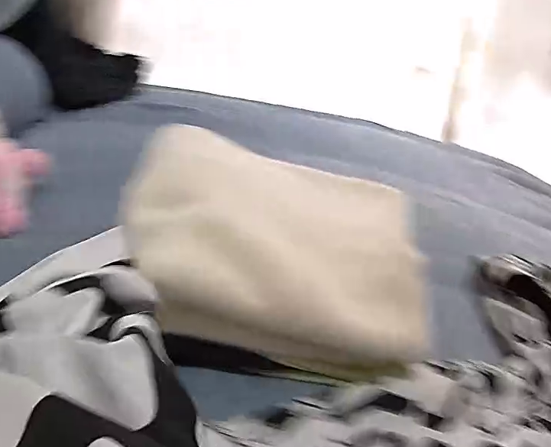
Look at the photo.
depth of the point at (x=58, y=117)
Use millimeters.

911 mm

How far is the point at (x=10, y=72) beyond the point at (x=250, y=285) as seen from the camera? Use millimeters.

359 mm

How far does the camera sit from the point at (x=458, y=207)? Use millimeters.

831 mm

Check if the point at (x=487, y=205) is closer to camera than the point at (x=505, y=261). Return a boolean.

false

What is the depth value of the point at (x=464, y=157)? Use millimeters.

1170 mm

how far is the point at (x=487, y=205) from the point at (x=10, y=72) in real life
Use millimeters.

935 mm

